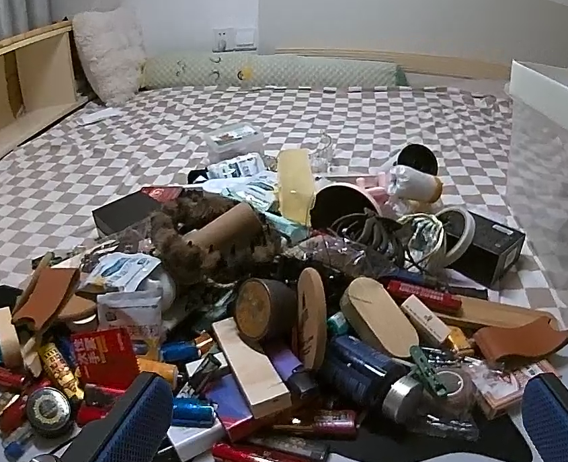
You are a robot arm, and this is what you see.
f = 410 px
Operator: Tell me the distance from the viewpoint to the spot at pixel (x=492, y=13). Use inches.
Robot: 46.6
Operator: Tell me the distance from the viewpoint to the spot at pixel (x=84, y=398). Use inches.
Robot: 12.8
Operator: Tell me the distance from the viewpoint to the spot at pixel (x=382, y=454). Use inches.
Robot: 11.5
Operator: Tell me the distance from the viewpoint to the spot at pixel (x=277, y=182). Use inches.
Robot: 22.5
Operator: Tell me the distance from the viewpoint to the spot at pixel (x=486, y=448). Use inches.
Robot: 10.9
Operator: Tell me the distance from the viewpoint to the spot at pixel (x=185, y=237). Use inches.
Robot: 17.5
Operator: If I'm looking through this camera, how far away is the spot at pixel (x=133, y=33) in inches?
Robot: 52.2
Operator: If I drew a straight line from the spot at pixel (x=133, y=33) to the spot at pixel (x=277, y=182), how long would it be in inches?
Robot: 45.0
